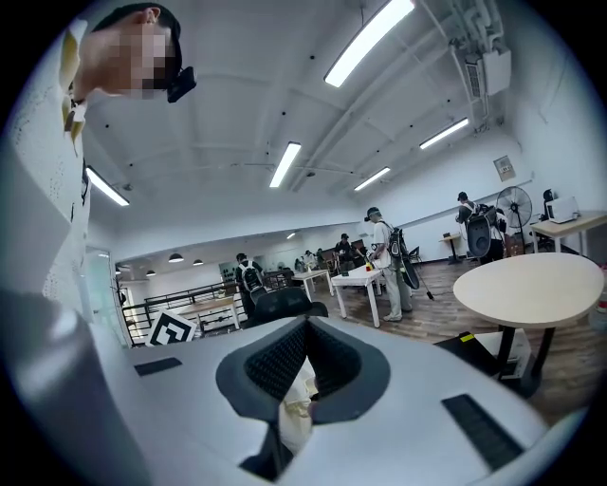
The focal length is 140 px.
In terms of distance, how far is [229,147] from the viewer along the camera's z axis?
8.675 feet

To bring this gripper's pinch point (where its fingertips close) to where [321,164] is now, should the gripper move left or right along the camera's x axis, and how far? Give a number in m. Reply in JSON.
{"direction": "right", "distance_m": 0.494}

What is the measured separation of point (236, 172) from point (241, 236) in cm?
182.6

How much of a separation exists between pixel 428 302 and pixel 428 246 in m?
3.255

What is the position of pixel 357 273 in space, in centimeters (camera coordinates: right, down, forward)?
(94.8, 52.1, 241.2)

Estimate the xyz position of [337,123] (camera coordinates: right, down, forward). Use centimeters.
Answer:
(70.2, -255.6, 241.9)

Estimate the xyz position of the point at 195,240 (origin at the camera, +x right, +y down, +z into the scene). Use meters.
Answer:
(-2.903, -0.109, 3.264)

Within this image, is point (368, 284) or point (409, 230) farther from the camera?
point (409, 230)

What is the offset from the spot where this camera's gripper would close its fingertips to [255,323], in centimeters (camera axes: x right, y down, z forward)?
(-31.9, 47.7, 75.0)

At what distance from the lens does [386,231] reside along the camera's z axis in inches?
79.35

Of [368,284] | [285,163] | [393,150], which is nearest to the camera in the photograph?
[368,284]

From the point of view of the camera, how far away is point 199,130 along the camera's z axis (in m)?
1.962

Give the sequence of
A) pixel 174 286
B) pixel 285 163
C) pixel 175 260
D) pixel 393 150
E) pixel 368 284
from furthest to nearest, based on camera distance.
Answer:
1. pixel 174 286
2. pixel 175 260
3. pixel 393 150
4. pixel 285 163
5. pixel 368 284

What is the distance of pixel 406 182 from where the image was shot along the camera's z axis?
14.275 ft

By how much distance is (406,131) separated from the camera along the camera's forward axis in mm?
2690

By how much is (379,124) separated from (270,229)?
13.453ft

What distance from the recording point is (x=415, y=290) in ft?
8.749

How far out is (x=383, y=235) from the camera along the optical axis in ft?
6.563

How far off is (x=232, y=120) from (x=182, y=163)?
1661 millimetres

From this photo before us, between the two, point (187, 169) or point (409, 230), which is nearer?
point (187, 169)

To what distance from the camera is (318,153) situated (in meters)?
3.312

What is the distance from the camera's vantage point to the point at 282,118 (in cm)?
229.1

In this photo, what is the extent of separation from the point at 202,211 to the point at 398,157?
6.368 meters

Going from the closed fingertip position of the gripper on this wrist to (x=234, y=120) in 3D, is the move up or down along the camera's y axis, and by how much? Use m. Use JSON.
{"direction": "up", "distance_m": 2.477}

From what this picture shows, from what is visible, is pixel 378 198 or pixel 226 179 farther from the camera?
pixel 378 198

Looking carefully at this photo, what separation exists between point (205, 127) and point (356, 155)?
392.6 centimetres

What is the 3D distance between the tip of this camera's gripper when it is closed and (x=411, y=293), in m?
3.578
